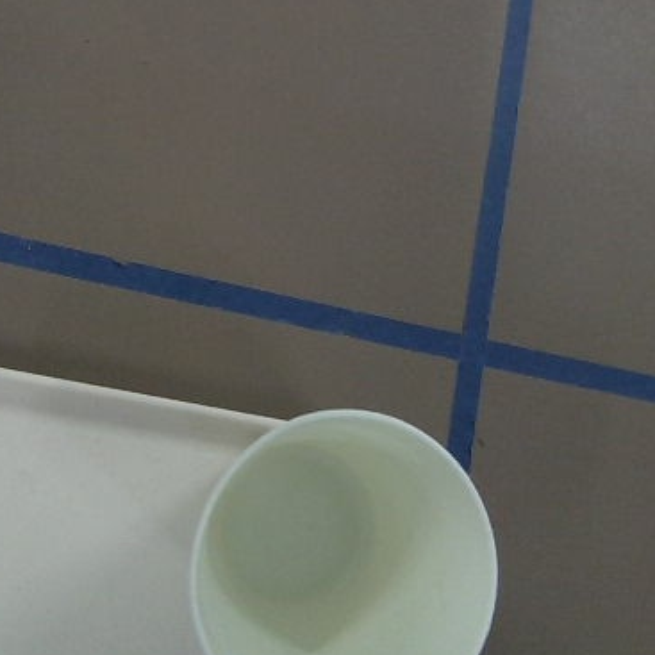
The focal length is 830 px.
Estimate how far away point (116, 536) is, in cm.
25.5
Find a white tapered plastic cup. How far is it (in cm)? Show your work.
Position in the image: (343, 563)
Opposite edges: (195, 544), (493, 544)
Span in pixels = 493 - 195 = 298 px
True span: about 9.0 cm
Depth = focal length * true span / span in pixels = 830 * 9.0 / 298 = 25.1 cm
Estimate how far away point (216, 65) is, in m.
0.284
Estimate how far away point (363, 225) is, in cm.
28.2
